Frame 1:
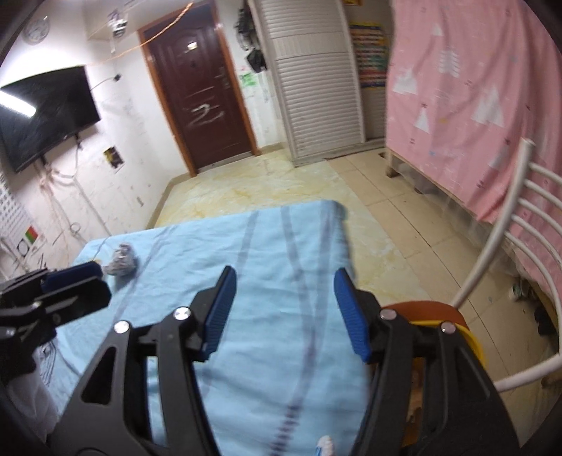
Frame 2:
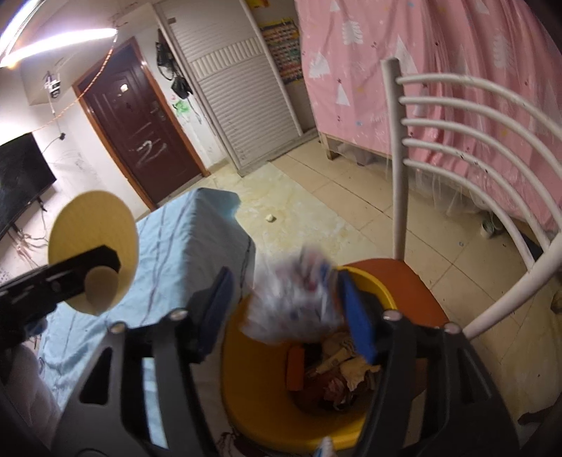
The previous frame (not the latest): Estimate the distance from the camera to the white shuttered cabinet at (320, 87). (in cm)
160.2 cm
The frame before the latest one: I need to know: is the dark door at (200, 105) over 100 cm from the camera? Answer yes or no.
yes
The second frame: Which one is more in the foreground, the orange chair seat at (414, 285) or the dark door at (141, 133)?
the orange chair seat
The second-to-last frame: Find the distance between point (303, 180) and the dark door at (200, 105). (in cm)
148.7 cm
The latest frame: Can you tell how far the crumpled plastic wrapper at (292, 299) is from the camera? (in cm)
10.1 cm
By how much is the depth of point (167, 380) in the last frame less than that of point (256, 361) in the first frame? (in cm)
10.7 cm
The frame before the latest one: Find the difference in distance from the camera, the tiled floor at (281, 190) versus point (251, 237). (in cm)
152.7 cm
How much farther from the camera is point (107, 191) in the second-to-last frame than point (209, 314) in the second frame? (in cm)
117.7 cm
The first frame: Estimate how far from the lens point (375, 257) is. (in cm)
108.1 cm
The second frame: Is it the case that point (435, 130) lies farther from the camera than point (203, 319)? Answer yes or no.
yes
